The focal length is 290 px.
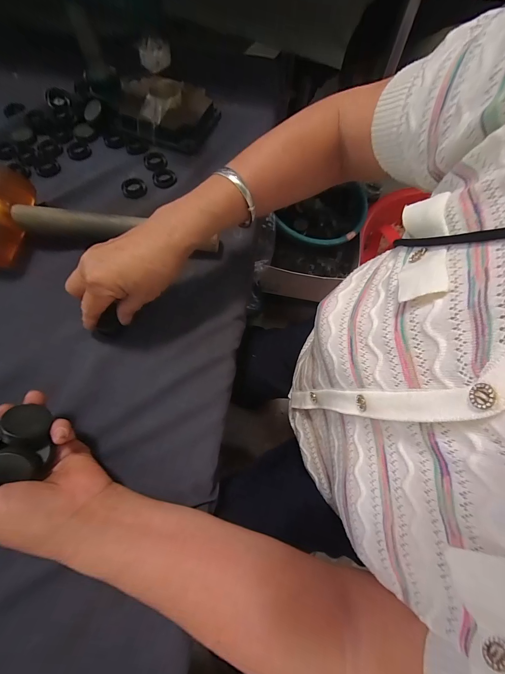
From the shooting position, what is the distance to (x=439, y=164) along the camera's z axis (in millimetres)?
203

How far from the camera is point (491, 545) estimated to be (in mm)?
137

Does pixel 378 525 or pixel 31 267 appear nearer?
pixel 378 525

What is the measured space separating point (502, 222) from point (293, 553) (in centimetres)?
27.2

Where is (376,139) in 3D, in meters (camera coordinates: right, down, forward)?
(0.102, -0.163, 0.241)

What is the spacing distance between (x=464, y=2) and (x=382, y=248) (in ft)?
2.160

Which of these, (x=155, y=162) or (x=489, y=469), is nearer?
(x=489, y=469)

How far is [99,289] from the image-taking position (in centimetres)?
25.4

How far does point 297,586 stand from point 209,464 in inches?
4.56

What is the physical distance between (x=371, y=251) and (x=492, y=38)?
0.781 m

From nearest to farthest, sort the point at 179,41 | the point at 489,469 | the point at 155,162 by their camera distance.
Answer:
the point at 489,469, the point at 155,162, the point at 179,41

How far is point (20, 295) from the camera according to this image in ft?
1.140

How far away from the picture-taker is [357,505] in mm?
222

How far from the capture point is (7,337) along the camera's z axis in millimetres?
326

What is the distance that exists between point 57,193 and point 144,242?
0.256 m

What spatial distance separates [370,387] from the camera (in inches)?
8.31

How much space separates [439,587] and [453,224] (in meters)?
0.209

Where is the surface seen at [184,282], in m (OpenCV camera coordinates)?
(-0.082, -0.066, 0.354)

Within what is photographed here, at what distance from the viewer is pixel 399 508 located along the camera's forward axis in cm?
18.9

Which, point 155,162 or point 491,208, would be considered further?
point 155,162

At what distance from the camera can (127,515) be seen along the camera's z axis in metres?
0.226

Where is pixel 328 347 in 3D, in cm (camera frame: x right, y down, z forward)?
(6.5, 0.9, 25.3)

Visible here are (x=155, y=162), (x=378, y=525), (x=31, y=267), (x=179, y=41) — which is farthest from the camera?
(x=179, y=41)
